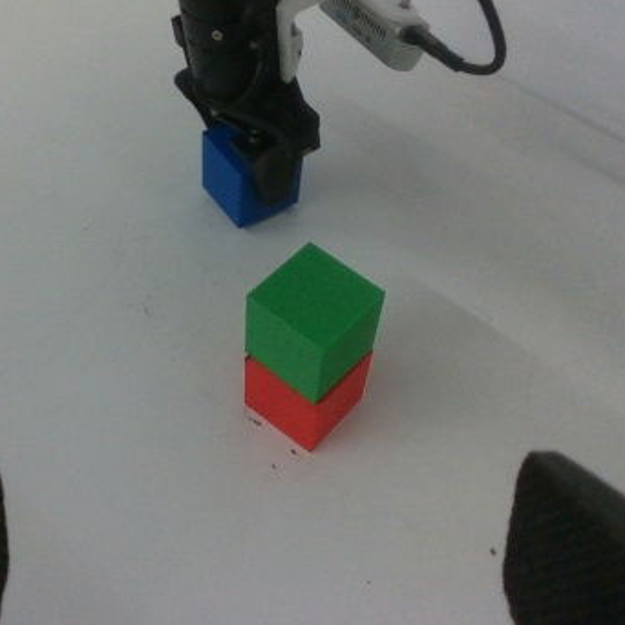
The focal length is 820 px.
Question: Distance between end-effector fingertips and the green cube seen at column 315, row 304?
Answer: 29.0 cm

